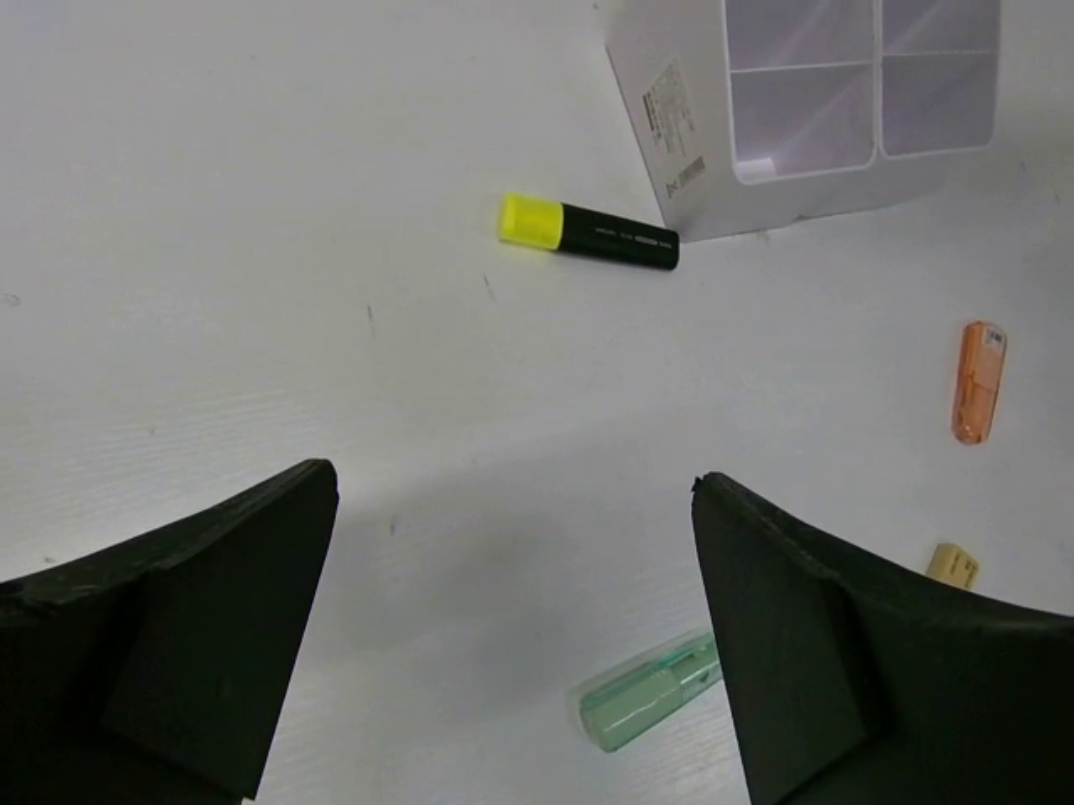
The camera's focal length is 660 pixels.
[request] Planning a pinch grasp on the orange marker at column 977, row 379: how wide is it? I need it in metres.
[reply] 0.026 metres
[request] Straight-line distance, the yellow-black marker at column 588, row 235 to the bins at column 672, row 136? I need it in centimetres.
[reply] 7.4 centimetres
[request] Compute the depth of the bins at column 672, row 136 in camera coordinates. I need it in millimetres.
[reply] 364 millimetres
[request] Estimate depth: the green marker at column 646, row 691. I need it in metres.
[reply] 0.319 metres
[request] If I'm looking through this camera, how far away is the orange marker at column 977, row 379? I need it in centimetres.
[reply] 42.1 centimetres
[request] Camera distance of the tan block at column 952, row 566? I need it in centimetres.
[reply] 38.6 centimetres
